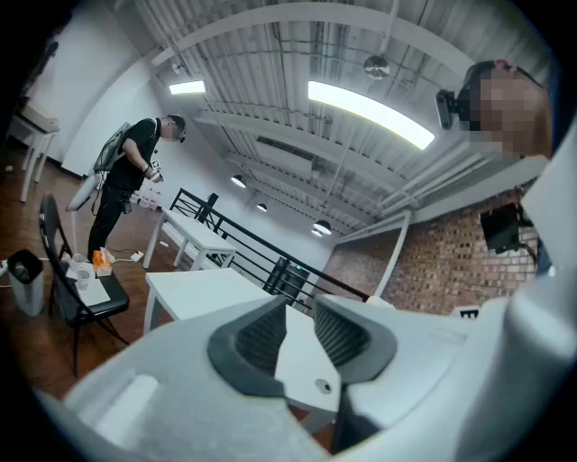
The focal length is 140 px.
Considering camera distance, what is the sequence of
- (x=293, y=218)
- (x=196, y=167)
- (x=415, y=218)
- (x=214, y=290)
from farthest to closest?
(x=293, y=218)
(x=196, y=167)
(x=415, y=218)
(x=214, y=290)

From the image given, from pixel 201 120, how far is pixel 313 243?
5.142m

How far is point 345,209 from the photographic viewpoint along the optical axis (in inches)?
138.43

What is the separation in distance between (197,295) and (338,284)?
5.985 feet

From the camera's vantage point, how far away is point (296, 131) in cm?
202.7

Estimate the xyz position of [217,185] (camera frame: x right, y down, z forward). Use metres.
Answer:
(-2.796, -1.596, 4.577)

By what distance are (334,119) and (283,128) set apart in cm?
91.3

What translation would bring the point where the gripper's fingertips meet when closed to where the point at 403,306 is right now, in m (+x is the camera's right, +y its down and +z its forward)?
(1.281, 0.859, 1.074)

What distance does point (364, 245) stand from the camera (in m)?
3.250

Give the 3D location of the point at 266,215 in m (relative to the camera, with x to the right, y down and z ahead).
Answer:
(-1.047, -0.517, 5.359)

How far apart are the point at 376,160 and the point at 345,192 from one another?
50.99 inches

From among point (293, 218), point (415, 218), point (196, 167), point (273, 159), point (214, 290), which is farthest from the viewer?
point (293, 218)

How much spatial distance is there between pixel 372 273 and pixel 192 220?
9.915 feet

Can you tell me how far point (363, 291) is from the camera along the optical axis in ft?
7.309

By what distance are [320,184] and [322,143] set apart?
5.183 ft

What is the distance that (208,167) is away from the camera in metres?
3.853

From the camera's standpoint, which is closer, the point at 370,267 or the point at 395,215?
the point at 395,215

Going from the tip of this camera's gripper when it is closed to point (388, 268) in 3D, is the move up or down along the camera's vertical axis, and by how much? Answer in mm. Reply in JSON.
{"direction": "down", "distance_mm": 533}

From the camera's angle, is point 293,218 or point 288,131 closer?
point 288,131

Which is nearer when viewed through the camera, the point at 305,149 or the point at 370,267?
the point at 305,149

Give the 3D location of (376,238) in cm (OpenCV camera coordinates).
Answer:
(193.3, 24.6, 283.7)

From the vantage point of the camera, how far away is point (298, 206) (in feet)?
16.308

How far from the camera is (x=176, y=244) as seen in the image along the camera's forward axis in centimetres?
211.4

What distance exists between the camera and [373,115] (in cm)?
82.4

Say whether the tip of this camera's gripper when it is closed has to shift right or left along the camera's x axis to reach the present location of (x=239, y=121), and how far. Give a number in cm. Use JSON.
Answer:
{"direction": "left", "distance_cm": 107.6}

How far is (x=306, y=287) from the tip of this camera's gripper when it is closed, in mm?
6289

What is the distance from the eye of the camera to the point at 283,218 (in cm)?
527.7
